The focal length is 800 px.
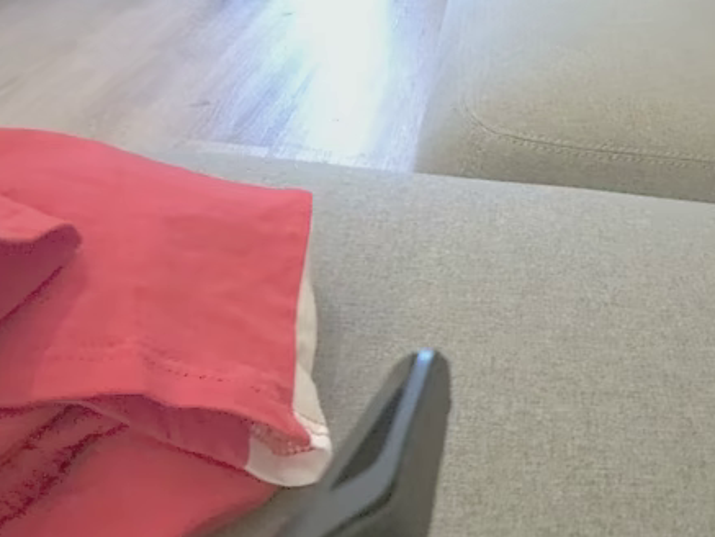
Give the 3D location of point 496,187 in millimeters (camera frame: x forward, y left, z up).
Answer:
(479, -82, 49)

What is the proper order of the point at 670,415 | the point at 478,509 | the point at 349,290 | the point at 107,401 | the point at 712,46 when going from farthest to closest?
the point at 712,46
the point at 349,290
the point at 670,415
the point at 478,509
the point at 107,401

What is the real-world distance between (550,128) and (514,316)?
33.4cm

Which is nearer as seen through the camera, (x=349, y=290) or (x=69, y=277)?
(x=69, y=277)

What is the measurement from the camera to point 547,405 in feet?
0.94

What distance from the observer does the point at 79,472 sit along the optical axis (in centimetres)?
23.9

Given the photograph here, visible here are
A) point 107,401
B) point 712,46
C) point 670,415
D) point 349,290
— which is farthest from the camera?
point 712,46

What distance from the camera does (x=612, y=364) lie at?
12.01 inches

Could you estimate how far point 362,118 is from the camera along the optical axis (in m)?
1.53

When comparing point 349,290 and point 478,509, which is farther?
point 349,290

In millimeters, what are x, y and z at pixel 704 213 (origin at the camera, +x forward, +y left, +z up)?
(443, -202, 34)

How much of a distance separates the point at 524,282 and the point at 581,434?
0.10 meters

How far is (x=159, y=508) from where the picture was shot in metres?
0.23

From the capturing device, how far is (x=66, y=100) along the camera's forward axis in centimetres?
151.7

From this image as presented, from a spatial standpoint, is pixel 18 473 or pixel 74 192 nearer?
pixel 18 473

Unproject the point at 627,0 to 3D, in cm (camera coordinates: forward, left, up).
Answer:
(88.7, -30.4, 31.2)

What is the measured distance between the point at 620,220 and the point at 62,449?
0.971 ft

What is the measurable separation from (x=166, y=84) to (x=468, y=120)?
1058mm

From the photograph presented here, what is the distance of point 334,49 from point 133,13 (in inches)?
17.14

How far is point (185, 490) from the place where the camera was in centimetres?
23.5

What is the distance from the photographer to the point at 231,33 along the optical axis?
1887mm

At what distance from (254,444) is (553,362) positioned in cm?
12.0

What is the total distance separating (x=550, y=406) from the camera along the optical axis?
0.938 feet
